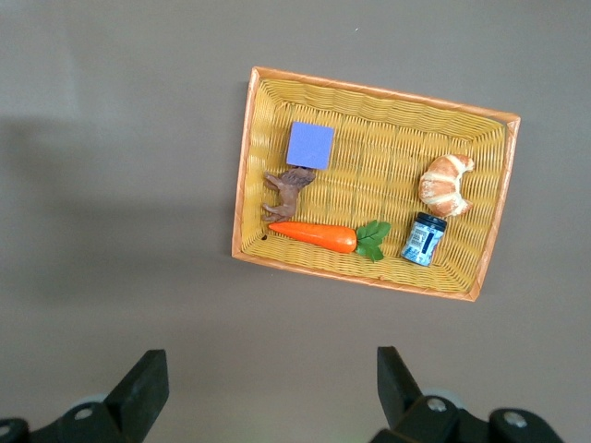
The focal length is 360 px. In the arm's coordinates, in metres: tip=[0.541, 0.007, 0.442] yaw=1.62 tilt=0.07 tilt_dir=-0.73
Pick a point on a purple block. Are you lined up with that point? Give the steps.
Purple block: pixel (310, 140)
Going straight down, the gripper lands at: (300, 216)
Offset right in the image ≈ 0.017 m
Offset up in the image ≈ 0.118 m
Image right, in the arm's axes = (cos(yaw), sin(yaw)) = (cos(1.62), sin(1.62)) = (-0.049, 0.999)
Image up, in the arm's axes = (-sin(yaw), cos(yaw)) = (-0.999, -0.049)
Move = offset right × image right + offset up × image up = 0.017 × (-0.049, 0.999) + 0.118 × (-0.999, -0.049) = (-0.119, 0.011) m
New position = tip + move = (0.541, 0.007) + (-0.119, 0.011) = (0.422, 0.018) m
Length of the move = √((-0.119)² + 0.011²) = 0.120 m
Lined up (within 0.02 m)? 0.120 ≥ 0.02, so no
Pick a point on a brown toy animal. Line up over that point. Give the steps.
Brown toy animal: pixel (294, 179)
Going straight down, the gripper lands at: (300, 216)
Offset right in the image ≈ -0.009 m
Offset up in the image ≈ 0.062 m
Image right, in the arm's axes = (cos(yaw), sin(yaw)) = (cos(1.62), sin(1.62)) = (-0.049, 0.999)
Image up, in the arm's axes = (-sin(yaw), cos(yaw)) = (-0.999, -0.049)
Move = offset right × image right + offset up × image up = -0.009 × (-0.049, 0.999) + 0.062 × (-0.999, -0.049) = (-0.061, -0.012) m
New position = tip + move = (0.541, 0.007) + (-0.061, -0.012) = (0.480, -0.005) m
Length of the move = √((-0.061)² + (-0.012)²) = 0.062 m
Lined up already (within 0.02 m)? 0.062 ≥ 0.02, so no
